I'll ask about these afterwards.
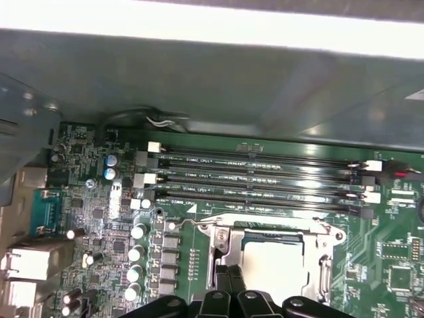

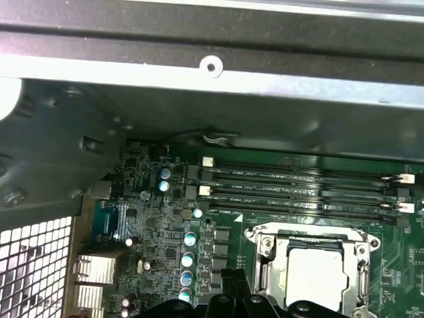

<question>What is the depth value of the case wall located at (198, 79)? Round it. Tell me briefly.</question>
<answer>Roughly 0.06 metres.</answer>
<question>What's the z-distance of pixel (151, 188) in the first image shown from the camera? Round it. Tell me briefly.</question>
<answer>0.18 metres or so.</answer>
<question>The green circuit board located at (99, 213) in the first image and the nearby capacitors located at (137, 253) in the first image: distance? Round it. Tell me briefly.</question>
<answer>Roughly 0.04 metres.</answer>
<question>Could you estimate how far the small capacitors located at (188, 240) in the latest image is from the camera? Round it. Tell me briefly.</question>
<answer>About 0.19 metres.</answer>
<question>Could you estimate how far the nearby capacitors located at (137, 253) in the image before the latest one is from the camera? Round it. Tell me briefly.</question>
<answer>0.17 metres or so.</answer>
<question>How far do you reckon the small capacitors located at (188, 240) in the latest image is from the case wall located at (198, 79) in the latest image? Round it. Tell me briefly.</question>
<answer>Just about 0.15 metres.</answer>
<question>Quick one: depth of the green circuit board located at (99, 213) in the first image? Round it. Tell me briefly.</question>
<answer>0.18 metres from the camera.</answer>
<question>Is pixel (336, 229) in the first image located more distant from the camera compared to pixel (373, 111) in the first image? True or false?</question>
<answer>true</answer>
